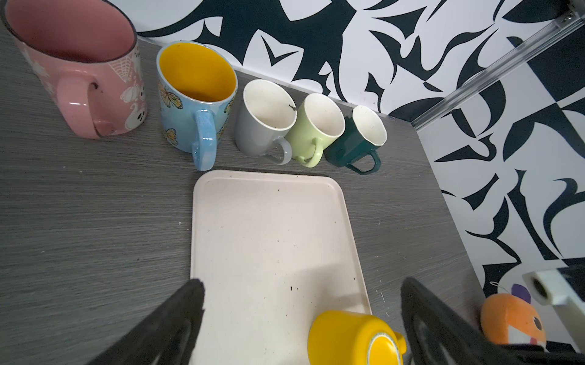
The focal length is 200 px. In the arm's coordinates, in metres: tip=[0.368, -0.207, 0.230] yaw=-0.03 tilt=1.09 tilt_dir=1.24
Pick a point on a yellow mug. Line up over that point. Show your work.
Yellow mug: pixel (350, 338)
Going straight down, the gripper lands at: (215, 300)
Error right in the picture: about 0.140 m
Error up in the picture: about -0.036 m
Picture right, in the arm's axes = (cos(yaw), sin(yaw)) = (cos(-0.03), sin(-0.03)) = (1.000, -0.030)
Picture up, in the arm's axes = (-sin(yaw), cos(yaw)) = (0.030, 1.000)
Move = error right * picture right + error up * picture up = 0.140 * (1.000, -0.030) + (-0.036) * (0.030, 1.000) = (0.139, -0.040) m
Target = tip + move = (0.368, -0.207) + (0.139, -0.040) = (0.507, -0.247) m
Length of the move = sqrt(0.139^2 + (-0.040)^2) = 0.145 m
Lined up to begin with (within 0.02 m)? 0.145 >= 0.02, so no
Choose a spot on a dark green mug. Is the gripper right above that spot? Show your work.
Dark green mug: pixel (362, 137)
Going straight down, the gripper lands at: (215, 300)
Error right in the picture: about 0.178 m
Error up in the picture: about 0.229 m
Picture right, in the arm's axes = (cos(yaw), sin(yaw)) = (cos(-0.03), sin(-0.03)) = (1.000, -0.030)
Picture up, in the arm's axes = (-sin(yaw), cos(yaw)) = (0.030, 1.000)
Move = error right * picture right + error up * picture up = 0.178 * (1.000, -0.030) + 0.229 * (0.030, 1.000) = (0.185, 0.224) m
Target = tip + move = (0.368, -0.207) + (0.185, 0.224) = (0.553, 0.017) m
Length of the move = sqrt(0.185^2 + 0.224^2) = 0.291 m
Lined up (within 0.02 m)? 0.291 >= 0.02, so no
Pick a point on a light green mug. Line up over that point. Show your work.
Light green mug: pixel (307, 134)
Going straight down, the gripper lands at: (215, 300)
Error right in the picture: about 0.085 m
Error up in the picture: about 0.218 m
Picture right, in the arm's axes = (cos(yaw), sin(yaw)) = (cos(-0.03), sin(-0.03)) = (1.000, -0.030)
Picture up, in the arm's axes = (-sin(yaw), cos(yaw)) = (0.030, 1.000)
Move = error right * picture right + error up * picture up = 0.085 * (1.000, -0.030) + 0.218 * (0.030, 1.000) = (0.092, 0.215) m
Target = tip + move = (0.368, -0.207) + (0.092, 0.215) = (0.460, 0.008) m
Length of the move = sqrt(0.092^2 + 0.215^2) = 0.234 m
Lined up to begin with (within 0.02 m)? 0.234 >= 0.02, so no
